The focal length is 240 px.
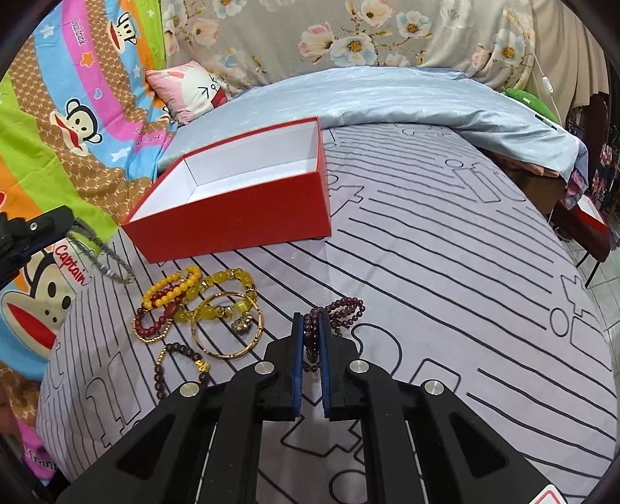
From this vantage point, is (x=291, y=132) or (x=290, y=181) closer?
(x=290, y=181)

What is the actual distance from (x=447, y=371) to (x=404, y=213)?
15.2cm

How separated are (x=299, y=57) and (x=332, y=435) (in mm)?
1314

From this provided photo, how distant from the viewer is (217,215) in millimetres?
203

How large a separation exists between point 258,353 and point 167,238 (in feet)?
0.518

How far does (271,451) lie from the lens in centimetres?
10.4

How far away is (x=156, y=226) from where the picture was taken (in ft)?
0.691

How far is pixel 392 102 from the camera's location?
43.9cm

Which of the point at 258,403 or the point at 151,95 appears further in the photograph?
the point at 151,95

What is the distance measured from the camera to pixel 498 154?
0.385m

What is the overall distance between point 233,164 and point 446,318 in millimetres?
352

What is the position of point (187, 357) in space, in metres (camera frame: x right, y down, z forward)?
(-0.097, 0.082, 0.160)

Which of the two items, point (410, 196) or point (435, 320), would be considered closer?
point (435, 320)

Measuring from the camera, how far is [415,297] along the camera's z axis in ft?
0.523

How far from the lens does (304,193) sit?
7.41 inches

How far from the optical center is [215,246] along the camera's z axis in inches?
9.15

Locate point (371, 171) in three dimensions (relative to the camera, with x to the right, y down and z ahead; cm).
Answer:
(7.7, -10.2, 28.9)
